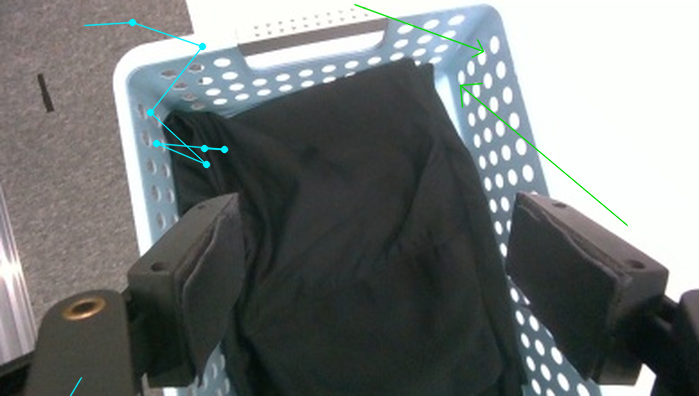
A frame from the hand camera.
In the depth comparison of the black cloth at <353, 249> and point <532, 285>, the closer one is point <532, 285>.
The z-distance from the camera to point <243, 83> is 9.3 in.
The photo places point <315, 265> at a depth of 9.8 in.
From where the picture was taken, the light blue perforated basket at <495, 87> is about 9.0 in away.
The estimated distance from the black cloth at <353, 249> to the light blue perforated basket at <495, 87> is 5.1 in.
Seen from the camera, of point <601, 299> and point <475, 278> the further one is point <475, 278>.
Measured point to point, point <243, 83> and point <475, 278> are 7.5 in apart.
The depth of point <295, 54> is 8.9 in.
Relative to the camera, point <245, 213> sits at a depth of 9.7 in.
